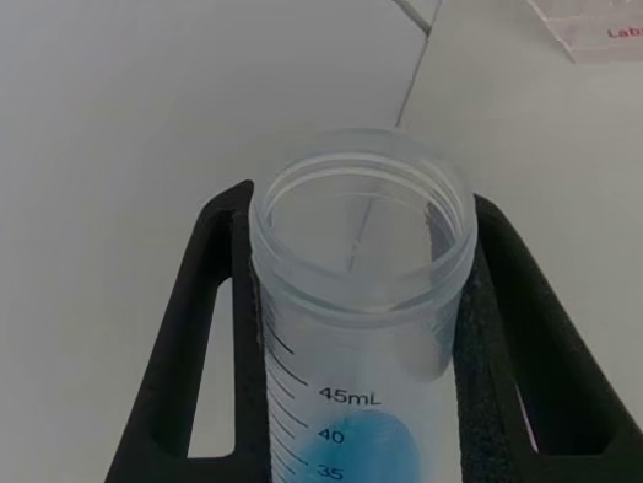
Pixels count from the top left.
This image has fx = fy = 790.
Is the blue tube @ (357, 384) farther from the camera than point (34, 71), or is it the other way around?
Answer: point (34, 71)
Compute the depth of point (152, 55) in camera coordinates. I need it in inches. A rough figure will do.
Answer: 13 inches
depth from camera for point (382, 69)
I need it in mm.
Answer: 438 millimetres
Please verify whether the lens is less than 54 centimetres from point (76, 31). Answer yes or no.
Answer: yes
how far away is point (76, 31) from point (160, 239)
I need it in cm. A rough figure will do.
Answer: 9 centimetres
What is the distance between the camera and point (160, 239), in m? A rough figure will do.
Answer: 0.34 metres
